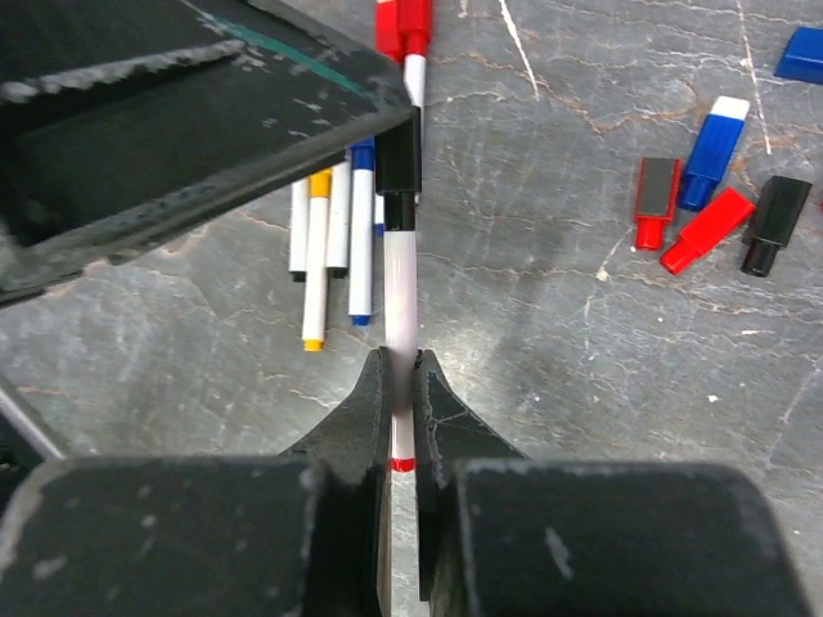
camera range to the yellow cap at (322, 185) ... 235mm
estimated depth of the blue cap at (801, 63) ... 172mm
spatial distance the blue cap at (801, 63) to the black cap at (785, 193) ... 46mm
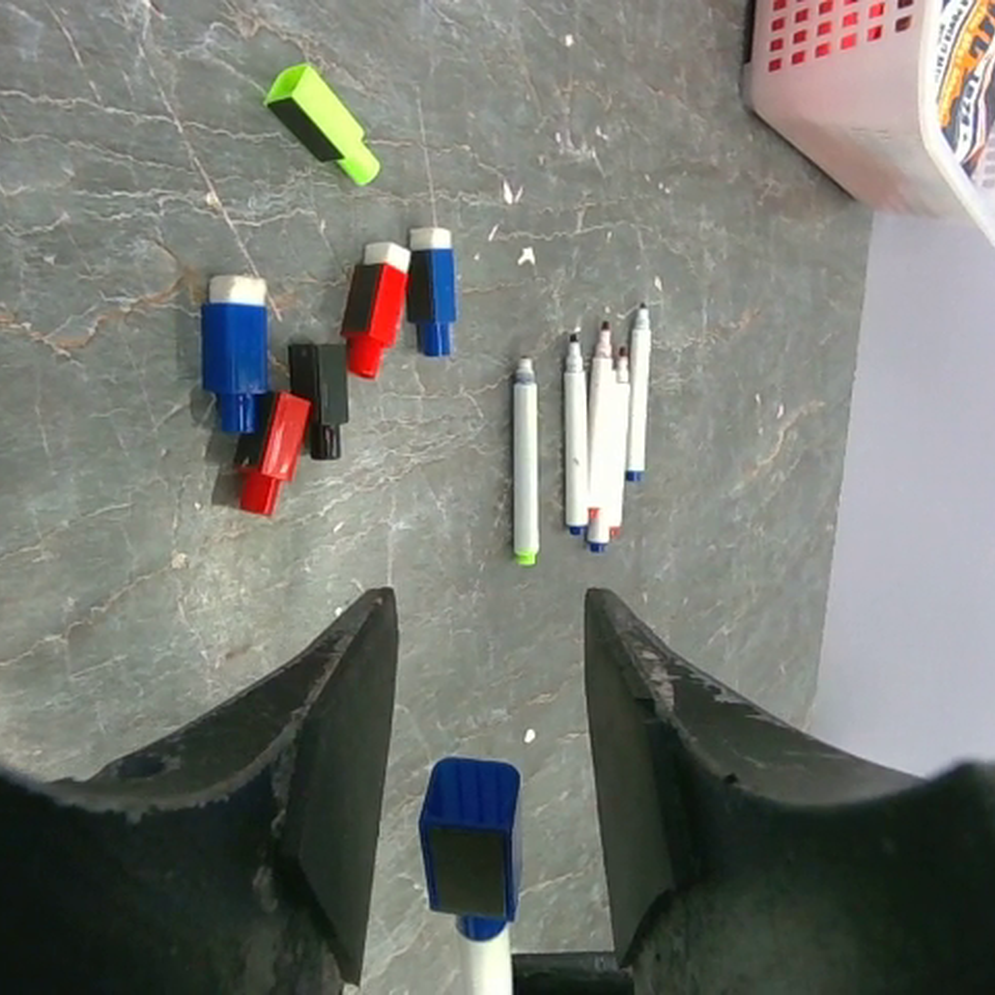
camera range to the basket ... 399mm
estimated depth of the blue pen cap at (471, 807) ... 111mm
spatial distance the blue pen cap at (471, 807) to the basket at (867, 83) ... 423mm
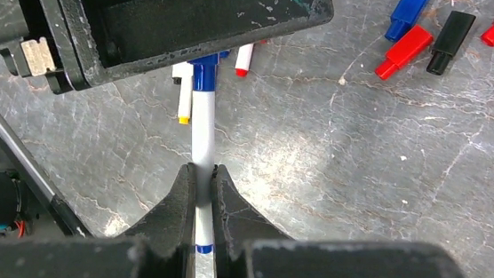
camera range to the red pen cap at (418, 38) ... 195mm
